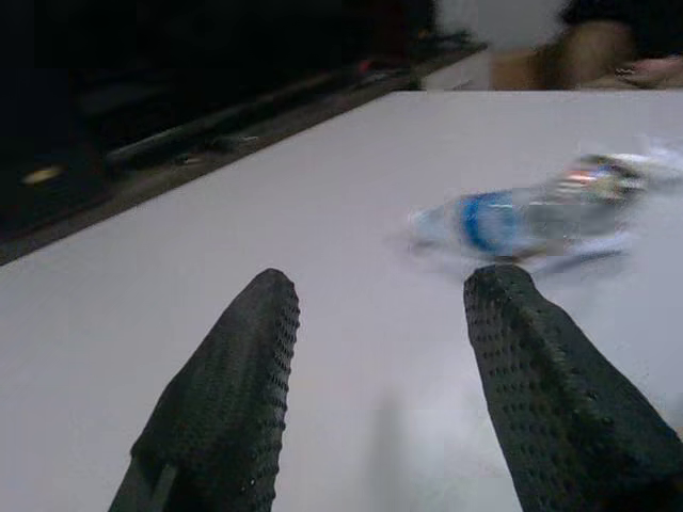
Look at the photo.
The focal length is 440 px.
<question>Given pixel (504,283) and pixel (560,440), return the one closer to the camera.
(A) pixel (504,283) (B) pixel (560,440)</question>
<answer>(B)</answer>
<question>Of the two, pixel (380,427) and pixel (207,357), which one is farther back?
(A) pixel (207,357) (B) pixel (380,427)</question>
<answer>(B)</answer>
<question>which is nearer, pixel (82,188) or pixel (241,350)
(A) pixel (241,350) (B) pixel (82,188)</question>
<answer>(A)</answer>
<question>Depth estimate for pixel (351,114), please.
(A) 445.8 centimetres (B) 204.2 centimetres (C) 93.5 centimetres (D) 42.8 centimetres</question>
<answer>(C)</answer>
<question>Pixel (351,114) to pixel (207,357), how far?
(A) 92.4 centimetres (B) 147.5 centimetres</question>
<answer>(A)</answer>
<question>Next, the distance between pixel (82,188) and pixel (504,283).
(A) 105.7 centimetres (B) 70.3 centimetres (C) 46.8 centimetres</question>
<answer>(A)</answer>
